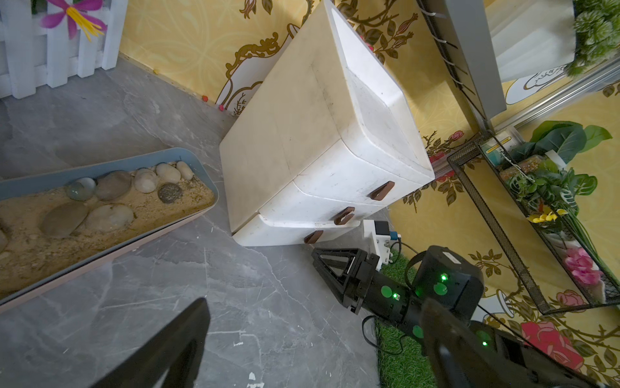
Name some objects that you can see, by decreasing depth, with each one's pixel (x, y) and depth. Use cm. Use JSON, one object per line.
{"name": "green artificial grass mat", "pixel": [409, 369], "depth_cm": 46.3}
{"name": "white flower pot", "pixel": [529, 37], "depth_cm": 31.0}
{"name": "smooth stone", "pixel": [186, 173], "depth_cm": 29.6}
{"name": "smooth stone", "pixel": [167, 173], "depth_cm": 27.9}
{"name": "smooth stone", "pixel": [168, 193], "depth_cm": 26.6}
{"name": "smooth stone", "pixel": [145, 181], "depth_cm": 25.4}
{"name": "smooth stone", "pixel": [115, 184], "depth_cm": 23.1}
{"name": "white drawer cabinet", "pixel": [328, 140], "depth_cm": 21.8}
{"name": "smooth stone", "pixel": [83, 189], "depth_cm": 21.3}
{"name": "smooth stone", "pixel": [105, 218], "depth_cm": 20.9}
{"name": "smooth stone", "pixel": [59, 222], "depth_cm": 18.8}

